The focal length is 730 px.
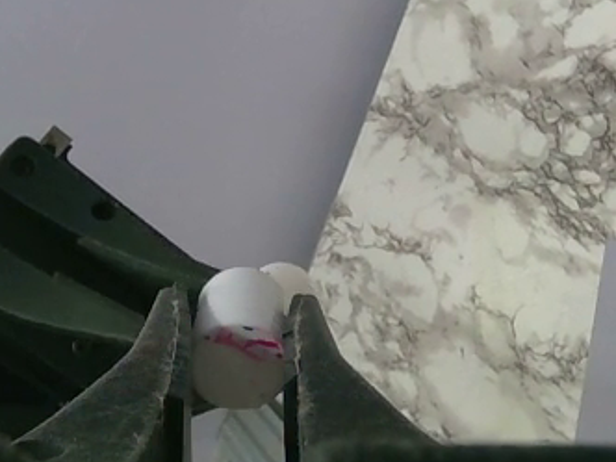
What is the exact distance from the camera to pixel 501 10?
0.681 m

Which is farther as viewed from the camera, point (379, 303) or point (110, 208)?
point (379, 303)

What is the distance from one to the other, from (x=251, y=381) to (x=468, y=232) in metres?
0.536

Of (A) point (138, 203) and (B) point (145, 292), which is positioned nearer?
(B) point (145, 292)

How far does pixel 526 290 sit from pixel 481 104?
187 millimetres

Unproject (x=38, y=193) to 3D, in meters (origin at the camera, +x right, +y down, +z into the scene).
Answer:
(-0.091, -0.013, 0.242)

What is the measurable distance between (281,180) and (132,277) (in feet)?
2.033

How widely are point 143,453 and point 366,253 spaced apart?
2.293 ft

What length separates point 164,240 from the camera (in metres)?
0.243

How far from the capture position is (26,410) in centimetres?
34.2

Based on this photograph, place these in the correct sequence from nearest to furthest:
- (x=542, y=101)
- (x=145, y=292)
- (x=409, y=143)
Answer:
(x=145, y=292), (x=542, y=101), (x=409, y=143)

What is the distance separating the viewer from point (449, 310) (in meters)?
0.646

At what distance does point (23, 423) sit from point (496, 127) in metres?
0.472

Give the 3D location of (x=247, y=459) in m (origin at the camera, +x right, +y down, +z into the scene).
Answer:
(-0.071, 0.267, 0.855)

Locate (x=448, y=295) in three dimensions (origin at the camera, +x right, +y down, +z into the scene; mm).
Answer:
(124, 57, 652)

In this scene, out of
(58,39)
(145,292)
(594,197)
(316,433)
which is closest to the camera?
(316,433)

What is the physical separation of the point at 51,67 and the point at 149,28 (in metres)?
0.106

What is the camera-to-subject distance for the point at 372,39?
0.855m

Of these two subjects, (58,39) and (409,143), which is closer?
(58,39)

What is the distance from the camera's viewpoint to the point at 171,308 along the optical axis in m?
0.128

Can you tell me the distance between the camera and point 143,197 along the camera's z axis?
0.777 metres

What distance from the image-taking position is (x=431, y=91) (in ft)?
2.426

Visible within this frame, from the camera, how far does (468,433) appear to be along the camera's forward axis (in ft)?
1.957
